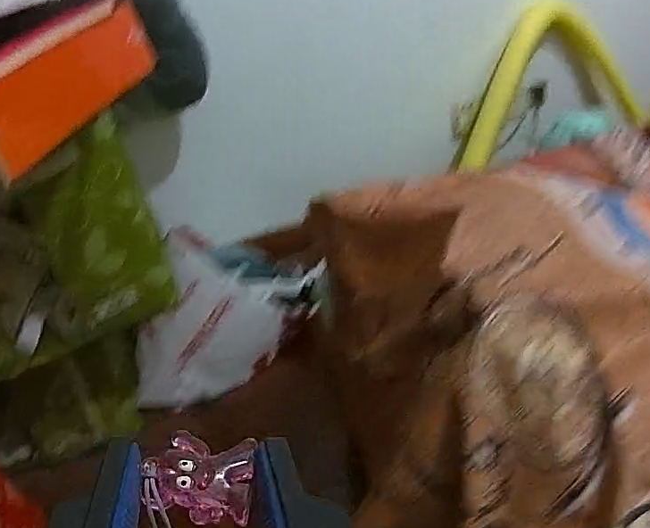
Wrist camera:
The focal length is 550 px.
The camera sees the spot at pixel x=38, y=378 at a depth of 77.5 cm.
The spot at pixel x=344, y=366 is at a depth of 61.7 cm.
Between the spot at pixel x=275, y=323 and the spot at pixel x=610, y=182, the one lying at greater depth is the spot at pixel x=275, y=323.
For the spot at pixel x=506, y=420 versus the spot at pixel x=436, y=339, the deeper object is the spot at pixel x=436, y=339.
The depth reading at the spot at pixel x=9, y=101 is 42.5 cm.
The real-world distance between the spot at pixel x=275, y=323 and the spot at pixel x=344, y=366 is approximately 41.4 cm.
